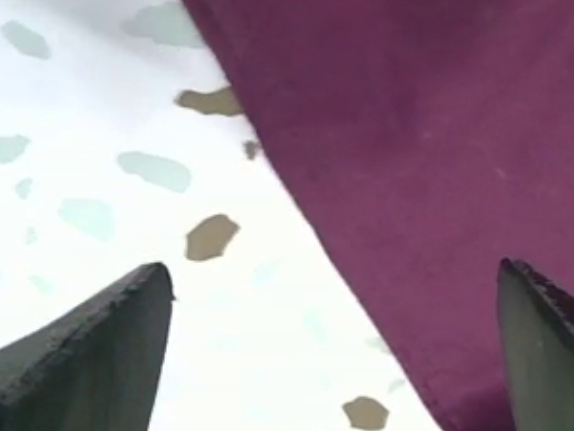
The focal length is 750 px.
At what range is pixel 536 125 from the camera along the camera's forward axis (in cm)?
18.9

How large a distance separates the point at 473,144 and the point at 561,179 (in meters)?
0.03

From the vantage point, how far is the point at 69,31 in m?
0.18

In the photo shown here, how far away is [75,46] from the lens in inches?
7.17

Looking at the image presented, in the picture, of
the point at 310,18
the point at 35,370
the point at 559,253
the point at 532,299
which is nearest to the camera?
the point at 35,370

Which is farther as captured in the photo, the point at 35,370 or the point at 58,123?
the point at 58,123

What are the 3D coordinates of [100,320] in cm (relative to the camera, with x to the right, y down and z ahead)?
(-2.7, 1.5, 11.5)

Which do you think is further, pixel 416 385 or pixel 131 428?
pixel 416 385

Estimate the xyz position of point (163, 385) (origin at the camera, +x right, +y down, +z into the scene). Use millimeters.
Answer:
(-41, 57, 264)

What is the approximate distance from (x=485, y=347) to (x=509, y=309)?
0.12m

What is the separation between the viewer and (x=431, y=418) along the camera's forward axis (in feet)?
0.90

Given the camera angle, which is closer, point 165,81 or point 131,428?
point 131,428

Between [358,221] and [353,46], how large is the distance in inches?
2.12

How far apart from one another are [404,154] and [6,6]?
10.2 cm

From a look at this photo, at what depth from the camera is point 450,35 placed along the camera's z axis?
173 millimetres

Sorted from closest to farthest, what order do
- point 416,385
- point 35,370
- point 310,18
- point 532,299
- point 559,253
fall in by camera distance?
point 35,370
point 532,299
point 310,18
point 559,253
point 416,385

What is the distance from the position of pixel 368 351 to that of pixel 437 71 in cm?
10.8

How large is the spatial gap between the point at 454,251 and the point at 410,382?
0.06 metres

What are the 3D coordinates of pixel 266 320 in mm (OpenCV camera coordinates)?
(-6, 33, 242)

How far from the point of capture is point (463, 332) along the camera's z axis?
0.784 feet

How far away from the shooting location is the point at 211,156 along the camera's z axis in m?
0.20

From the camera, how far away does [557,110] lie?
7.33 inches

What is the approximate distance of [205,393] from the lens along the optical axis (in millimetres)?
267
